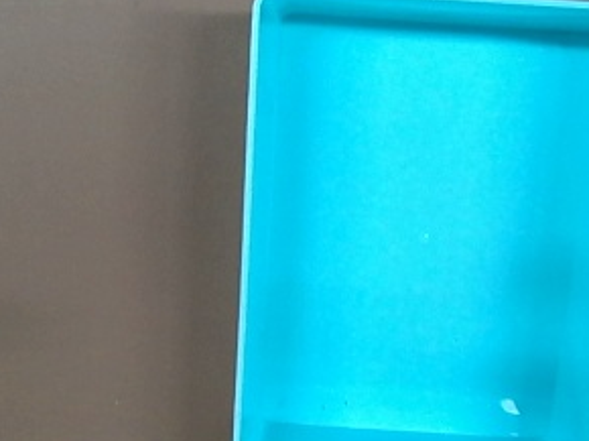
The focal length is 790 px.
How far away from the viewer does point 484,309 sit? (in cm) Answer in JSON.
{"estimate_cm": 57.0}
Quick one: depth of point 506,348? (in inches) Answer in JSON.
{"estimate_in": 22.7}
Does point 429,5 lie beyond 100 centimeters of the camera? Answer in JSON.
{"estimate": false}
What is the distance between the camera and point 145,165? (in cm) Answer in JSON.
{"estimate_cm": 55.6}
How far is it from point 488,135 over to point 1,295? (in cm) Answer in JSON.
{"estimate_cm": 37.0}
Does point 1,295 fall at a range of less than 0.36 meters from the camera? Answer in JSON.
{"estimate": false}
